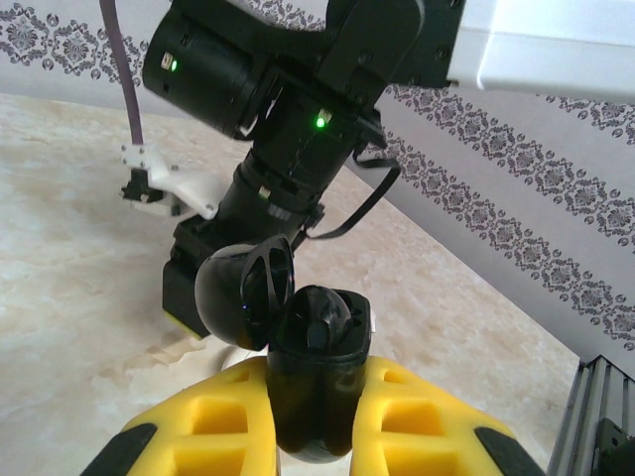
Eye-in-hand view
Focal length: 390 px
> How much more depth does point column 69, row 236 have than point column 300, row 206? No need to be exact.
10 cm
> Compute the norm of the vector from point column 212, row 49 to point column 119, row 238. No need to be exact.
23 cm
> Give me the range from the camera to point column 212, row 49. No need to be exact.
21 cm
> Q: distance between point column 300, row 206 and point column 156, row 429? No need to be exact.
19 cm
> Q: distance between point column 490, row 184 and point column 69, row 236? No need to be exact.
71 cm
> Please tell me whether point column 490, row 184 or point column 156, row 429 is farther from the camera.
point column 490, row 184
